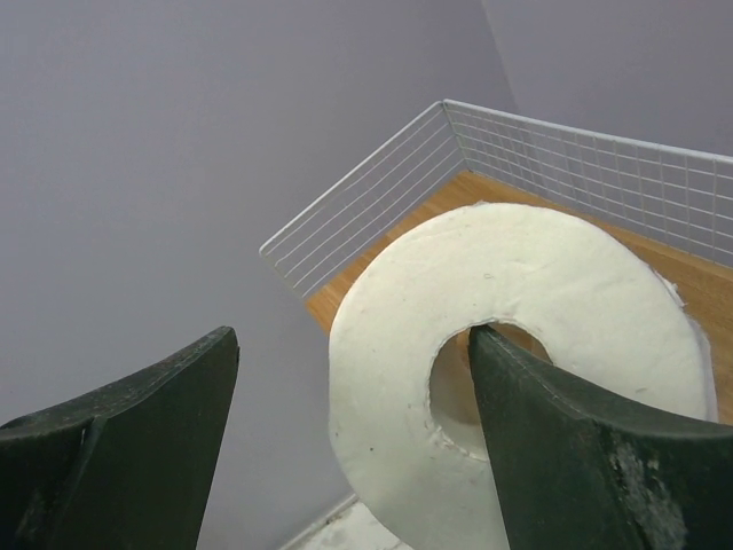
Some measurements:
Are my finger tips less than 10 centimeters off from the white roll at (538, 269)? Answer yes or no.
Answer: Yes
